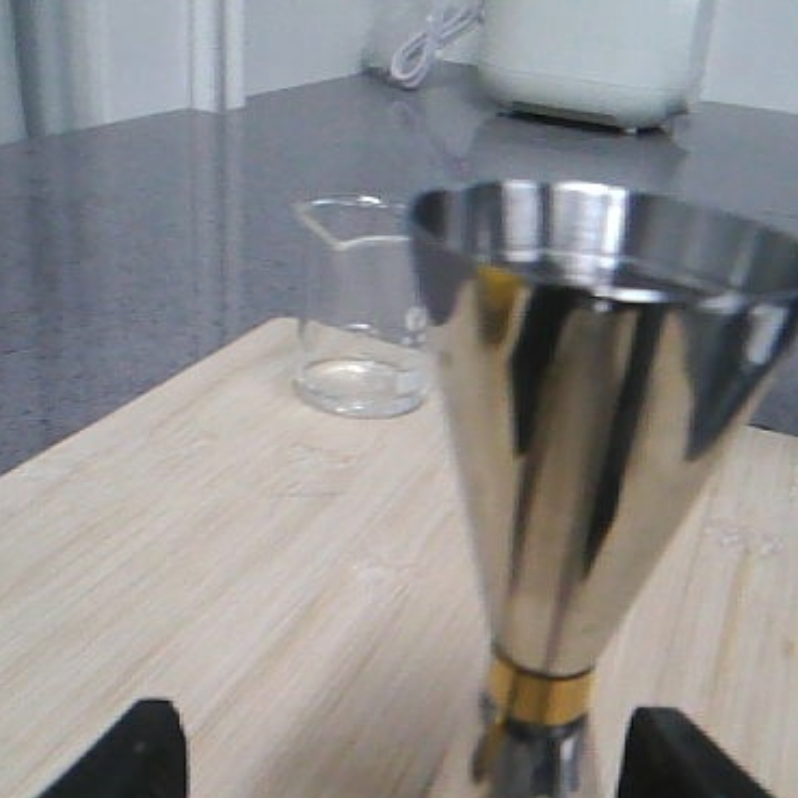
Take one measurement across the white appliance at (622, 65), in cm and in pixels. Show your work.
Real span ≈ 21.0 cm
Edge pixels: (476, 65), (703, 65)
Span in the image = 703 − 476 = 227 px
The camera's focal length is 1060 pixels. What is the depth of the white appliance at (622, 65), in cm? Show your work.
Distance from the camera = focal length × real span ÷ span in the image = 1060 × 21.0 ÷ 227 = 98.1 cm
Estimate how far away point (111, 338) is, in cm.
43.3
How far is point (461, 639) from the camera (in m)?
0.246
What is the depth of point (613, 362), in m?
0.105
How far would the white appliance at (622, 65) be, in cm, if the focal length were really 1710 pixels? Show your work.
Distance from the camera = focal length × real span ÷ span in the image = 1710 × 21.0 ÷ 227 = 158.2 cm
